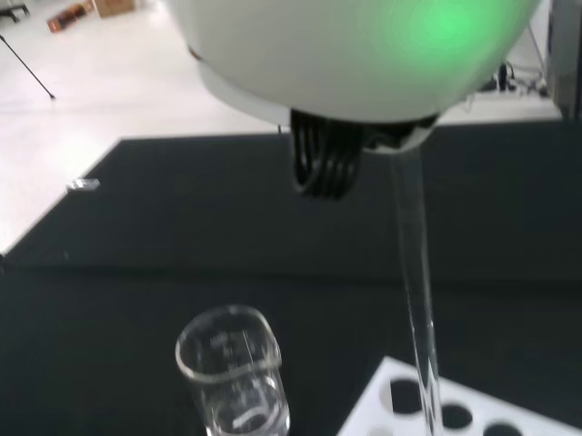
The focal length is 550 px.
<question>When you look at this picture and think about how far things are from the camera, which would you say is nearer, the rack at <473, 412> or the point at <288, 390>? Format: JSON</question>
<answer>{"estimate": "rack at <473, 412>"}</answer>
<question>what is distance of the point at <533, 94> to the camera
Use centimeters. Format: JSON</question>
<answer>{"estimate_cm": 246.6}</answer>
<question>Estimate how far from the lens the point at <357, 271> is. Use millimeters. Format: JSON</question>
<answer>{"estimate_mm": 575}</answer>
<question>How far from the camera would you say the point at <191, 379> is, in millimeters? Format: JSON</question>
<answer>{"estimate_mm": 370}</answer>
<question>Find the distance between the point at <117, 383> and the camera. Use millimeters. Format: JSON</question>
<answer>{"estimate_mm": 504}</answer>
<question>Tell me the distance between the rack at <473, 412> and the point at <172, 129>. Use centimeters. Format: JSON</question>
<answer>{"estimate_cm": 256.5}</answer>
